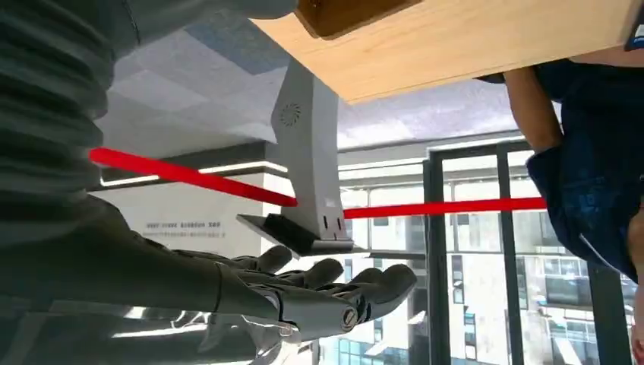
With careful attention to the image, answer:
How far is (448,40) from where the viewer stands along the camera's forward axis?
0.397m

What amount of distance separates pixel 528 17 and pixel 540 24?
0.023 m

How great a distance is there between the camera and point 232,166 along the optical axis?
280.4 centimetres

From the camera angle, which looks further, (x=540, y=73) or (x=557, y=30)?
(x=540, y=73)

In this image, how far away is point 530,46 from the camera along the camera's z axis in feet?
1.337

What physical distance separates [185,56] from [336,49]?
1.440 m

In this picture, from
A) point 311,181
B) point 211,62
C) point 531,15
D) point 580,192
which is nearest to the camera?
point 531,15

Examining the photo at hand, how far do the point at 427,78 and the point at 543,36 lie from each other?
151mm

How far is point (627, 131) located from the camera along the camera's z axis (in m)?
0.613

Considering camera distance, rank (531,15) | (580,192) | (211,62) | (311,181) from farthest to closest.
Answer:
(211,62) → (311,181) → (580,192) → (531,15)

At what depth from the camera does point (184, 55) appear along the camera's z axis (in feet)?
5.232

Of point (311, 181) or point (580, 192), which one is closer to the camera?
point (580, 192)

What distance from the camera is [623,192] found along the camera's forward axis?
23.35 inches

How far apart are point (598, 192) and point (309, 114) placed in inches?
32.77

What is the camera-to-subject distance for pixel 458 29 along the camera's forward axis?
14.72 inches

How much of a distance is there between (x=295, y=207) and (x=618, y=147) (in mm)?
886

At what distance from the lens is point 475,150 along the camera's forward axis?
9.026 feet

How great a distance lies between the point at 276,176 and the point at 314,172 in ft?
5.455

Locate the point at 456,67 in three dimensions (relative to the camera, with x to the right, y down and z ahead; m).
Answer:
(0.188, -0.166, 0.462)

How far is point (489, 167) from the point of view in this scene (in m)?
2.699

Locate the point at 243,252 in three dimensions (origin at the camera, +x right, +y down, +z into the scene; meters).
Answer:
(-0.628, 0.531, 2.596)

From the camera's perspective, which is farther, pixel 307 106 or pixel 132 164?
pixel 307 106

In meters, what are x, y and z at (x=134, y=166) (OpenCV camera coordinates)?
(-0.451, -0.045, 0.781)
